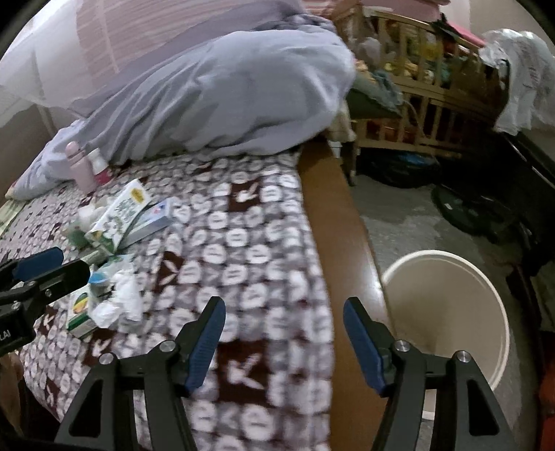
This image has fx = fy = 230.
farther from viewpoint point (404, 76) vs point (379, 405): point (404, 76)
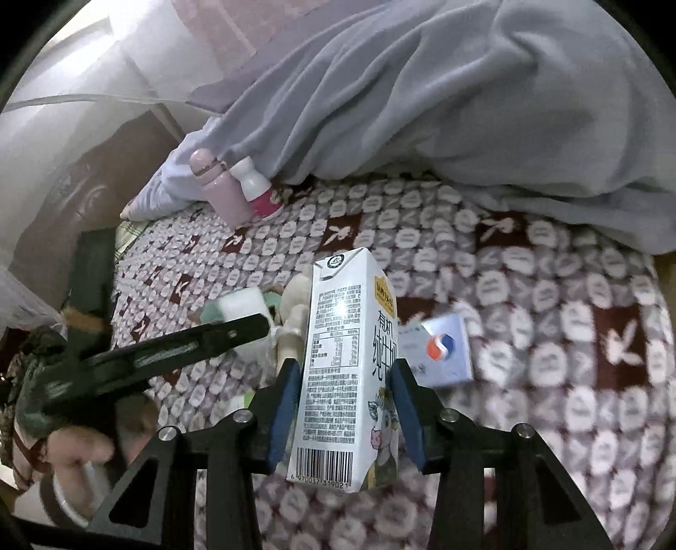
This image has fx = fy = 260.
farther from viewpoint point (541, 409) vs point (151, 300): point (151, 300)
